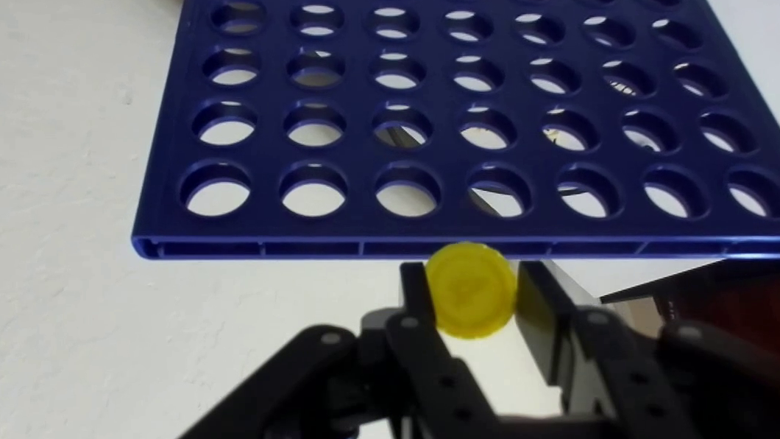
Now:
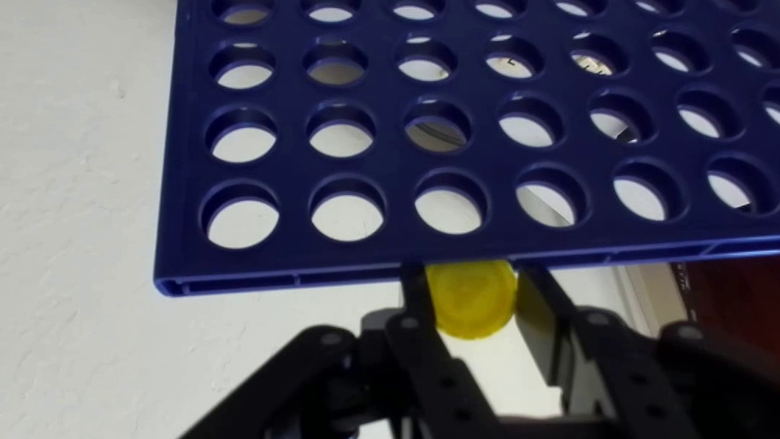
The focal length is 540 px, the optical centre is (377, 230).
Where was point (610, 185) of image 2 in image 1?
[554, 184]
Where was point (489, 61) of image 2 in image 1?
[456, 79]
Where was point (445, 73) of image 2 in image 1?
[413, 83]
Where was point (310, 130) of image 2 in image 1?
[287, 125]
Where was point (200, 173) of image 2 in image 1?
[184, 151]
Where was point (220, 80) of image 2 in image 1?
[212, 79]
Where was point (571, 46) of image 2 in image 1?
[530, 69]
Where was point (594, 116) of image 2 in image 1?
[547, 130]
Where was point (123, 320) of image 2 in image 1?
[105, 302]
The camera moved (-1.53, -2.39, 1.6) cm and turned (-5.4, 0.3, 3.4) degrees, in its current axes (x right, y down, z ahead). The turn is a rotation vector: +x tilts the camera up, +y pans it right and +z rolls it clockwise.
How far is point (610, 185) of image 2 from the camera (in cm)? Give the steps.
Match in image 1: (554, 184)
Lens distortion: small
Without the rotation = (554, 184) rotated by (5.4, -0.3, -3.4) degrees = (549, 122)
Disparity in y = 122 − 185 = -63 px
Pixels from centre = 122 − 230 = -108 px
Depth = (focal length × move down − pixels from centre × move ahead) / disparity = (540 × (-2.39) − (-108) × 1.6) / (-63) = (-1290.6 − (-172.8)) / (-63) = -1117.8 / (-63) = 17.7 cm
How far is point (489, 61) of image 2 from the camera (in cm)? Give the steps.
Match in image 1: (456, 79)
Lens distortion: small
Without the rotation = (456, 79) rotated by (5.4, -0.3, -3.4) degrees = (445, 18)
Disparity in x = 445 − 489 = -44 px
Pixels from centre = 445 − 377 = 68 px
Depth = (focal length × move right − pixels from centre × move ahead) / disparity = (540 × (-1.53) − 68 × 1.6) / (-44) = (-826.2 − 108.8) / (-44) = -935 / (-44) = 21.2 cm
